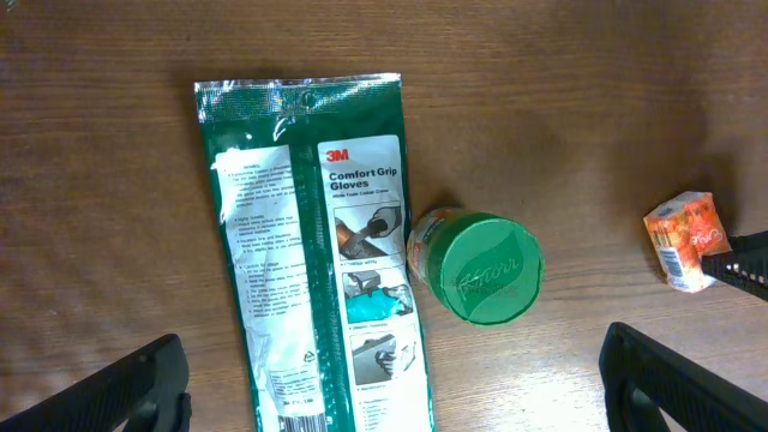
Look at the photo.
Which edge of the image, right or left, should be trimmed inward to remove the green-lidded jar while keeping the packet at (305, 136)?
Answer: right
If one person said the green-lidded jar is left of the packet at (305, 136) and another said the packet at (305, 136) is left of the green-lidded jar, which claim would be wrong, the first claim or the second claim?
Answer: the first claim
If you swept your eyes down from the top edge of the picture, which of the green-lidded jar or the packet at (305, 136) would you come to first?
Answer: the packet
